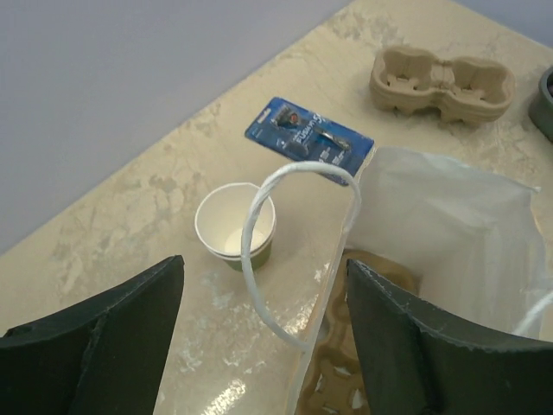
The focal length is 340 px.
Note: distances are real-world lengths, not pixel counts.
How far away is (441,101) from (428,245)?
0.955 feet

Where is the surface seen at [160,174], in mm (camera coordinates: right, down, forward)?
(-198, -59, 547)

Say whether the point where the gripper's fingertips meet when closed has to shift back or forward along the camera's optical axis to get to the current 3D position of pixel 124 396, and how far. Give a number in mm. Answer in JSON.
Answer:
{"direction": "back", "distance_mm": 57}

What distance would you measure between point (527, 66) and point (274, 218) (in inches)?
23.79

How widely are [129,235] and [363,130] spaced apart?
16.24 inches

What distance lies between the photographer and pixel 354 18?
69.7cm

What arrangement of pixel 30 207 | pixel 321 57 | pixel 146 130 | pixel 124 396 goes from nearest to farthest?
1. pixel 124 396
2. pixel 30 207
3. pixel 146 130
4. pixel 321 57

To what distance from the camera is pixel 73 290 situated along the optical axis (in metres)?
0.468

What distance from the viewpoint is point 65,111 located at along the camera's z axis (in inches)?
16.92

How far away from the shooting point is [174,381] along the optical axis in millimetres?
416

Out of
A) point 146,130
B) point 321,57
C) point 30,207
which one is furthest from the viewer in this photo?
point 321,57

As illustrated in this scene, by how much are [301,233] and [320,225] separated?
0.098 feet

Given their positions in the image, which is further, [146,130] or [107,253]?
[146,130]

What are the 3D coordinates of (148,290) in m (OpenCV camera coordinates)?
(-0.042, 0.025, 0.106)

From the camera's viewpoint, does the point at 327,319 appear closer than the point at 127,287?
No

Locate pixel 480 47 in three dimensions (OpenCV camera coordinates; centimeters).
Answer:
(38.9, -31.9, 65.1)

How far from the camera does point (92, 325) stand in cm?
7.6

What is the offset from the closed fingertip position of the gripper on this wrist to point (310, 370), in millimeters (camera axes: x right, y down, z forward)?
(43, 170, 258)

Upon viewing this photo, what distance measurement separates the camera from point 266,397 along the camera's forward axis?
0.406m

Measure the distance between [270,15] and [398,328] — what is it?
0.619 meters

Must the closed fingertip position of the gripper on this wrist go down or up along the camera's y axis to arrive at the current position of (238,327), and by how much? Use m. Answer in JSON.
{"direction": "down", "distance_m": 0.129}

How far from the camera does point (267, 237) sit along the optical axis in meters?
0.362

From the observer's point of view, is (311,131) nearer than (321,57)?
Yes

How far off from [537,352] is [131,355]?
0.095m

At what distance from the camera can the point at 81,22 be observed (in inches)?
14.89

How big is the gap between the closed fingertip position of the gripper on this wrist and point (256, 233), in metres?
0.227

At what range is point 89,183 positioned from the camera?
530mm
